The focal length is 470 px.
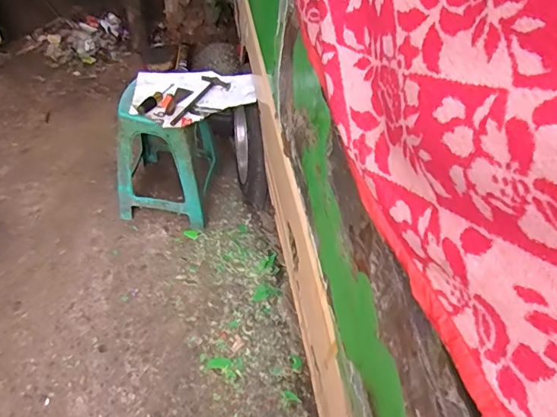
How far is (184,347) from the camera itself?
4.633ft

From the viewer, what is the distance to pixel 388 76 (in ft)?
1.909

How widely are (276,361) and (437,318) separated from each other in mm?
1014

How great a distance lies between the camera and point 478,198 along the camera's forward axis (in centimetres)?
41.1

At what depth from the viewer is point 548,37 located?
0.370 metres

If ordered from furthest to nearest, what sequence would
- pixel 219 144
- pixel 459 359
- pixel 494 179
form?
pixel 219 144 > pixel 459 359 > pixel 494 179

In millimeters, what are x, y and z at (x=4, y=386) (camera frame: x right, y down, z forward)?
(-789, 515, 1302)

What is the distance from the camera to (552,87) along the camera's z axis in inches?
13.79

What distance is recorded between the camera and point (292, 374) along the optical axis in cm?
139.7

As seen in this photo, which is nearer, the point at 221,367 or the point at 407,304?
the point at 407,304

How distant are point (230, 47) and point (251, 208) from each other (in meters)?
0.859

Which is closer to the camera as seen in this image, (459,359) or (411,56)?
(459,359)

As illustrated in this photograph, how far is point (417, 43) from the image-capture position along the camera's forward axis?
1.724 ft

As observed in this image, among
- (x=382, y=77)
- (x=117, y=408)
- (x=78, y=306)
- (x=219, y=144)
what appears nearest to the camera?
(x=382, y=77)

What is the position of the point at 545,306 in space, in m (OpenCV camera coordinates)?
(0.199, 0.073, 0.358)

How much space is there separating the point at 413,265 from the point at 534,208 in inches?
7.62

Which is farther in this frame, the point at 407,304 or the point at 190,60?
the point at 190,60

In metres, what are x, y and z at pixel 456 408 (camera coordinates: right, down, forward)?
(0.175, 0.198, 0.471)

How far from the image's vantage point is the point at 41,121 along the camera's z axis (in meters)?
1.981

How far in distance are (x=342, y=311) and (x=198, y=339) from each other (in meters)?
0.774

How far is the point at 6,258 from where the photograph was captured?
1.592 meters

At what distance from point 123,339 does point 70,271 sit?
335 millimetres

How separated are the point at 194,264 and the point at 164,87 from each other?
0.602m
